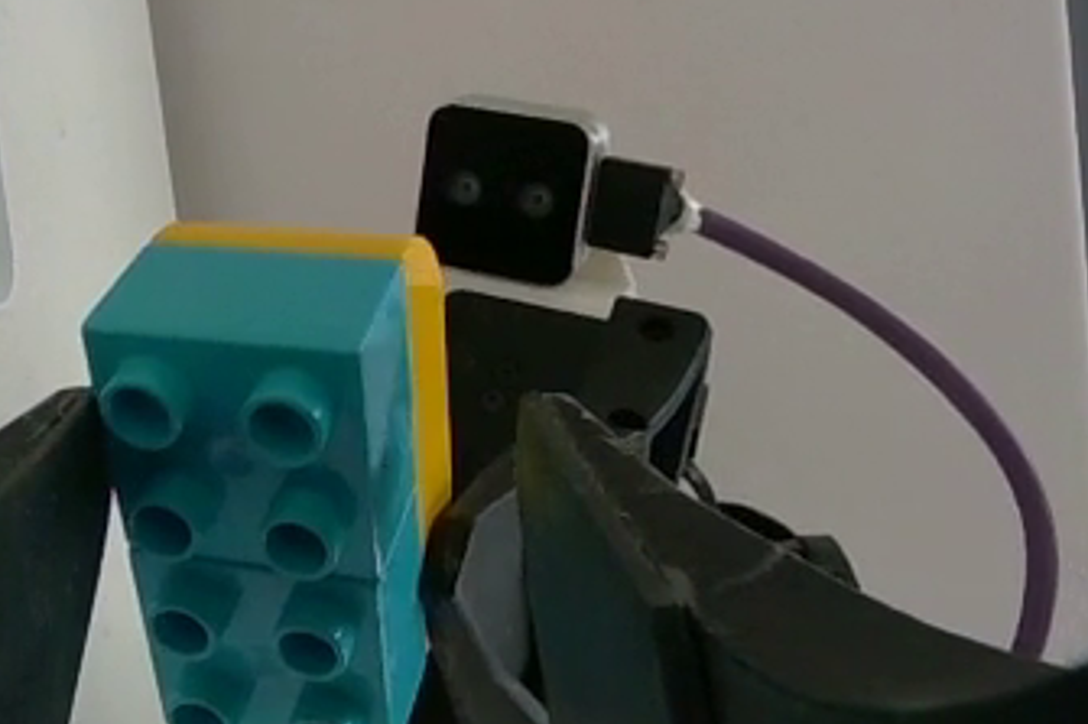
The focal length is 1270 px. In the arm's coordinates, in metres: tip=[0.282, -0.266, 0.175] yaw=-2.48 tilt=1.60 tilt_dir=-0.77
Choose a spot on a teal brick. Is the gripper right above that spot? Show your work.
Teal brick: pixel (261, 534)
Where the gripper would land: (330, 416)
Error right in the picture ≈ 0.000 m
Error up in the picture ≈ -0.016 m
Picture right, in the arm's axes = (cos(yaw), sin(yaw)) = (cos(-2.48), sin(-2.48)) = (-0.789, -0.614)
Picture up, in the arm's axes = (-sin(yaw), cos(yaw)) = (0.614, -0.789)
Move = error right × picture right + error up × picture up = 0.000 × (-0.789, -0.614) + (-0.016) × (0.614, -0.789) = (-0.010, 0.013) m
Goal = tip + move = (0.282, -0.266) + (-0.010, 0.013) = (0.272, -0.253) m
Distance to move = √((-0.010)² + 0.013²) = 0.016 m
Lined up (within 0.02 m)? 0.016 < 0.02, so yes
